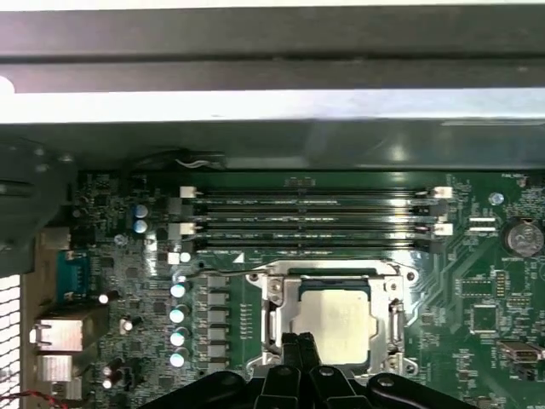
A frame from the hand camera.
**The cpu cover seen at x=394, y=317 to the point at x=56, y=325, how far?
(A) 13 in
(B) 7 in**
(B) 7 in

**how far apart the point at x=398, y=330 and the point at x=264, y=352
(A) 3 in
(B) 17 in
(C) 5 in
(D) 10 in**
(A) 3 in

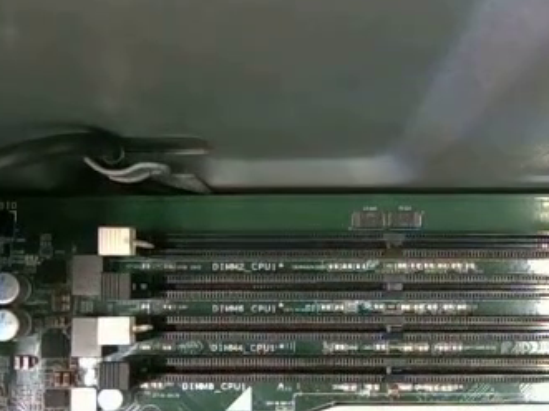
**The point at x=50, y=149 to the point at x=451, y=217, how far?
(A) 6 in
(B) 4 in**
(B) 4 in

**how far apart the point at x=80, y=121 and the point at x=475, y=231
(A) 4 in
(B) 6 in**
(A) 4 in

